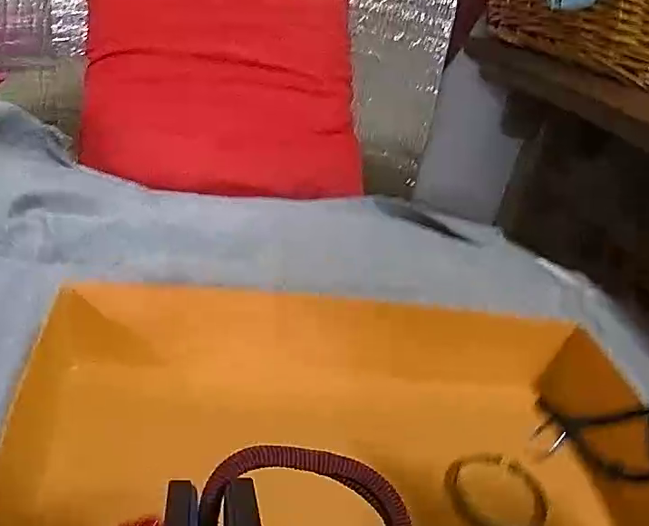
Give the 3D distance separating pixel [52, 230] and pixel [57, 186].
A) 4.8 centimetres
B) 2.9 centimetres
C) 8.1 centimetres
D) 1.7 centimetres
C)
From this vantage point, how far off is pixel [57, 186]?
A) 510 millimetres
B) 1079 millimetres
A)
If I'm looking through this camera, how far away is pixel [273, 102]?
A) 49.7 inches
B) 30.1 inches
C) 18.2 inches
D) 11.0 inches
B)
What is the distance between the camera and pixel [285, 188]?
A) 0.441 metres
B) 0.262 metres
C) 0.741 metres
C)
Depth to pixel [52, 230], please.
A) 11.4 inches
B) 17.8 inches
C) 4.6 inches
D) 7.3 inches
B)
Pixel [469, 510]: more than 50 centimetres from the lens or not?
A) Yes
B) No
B)
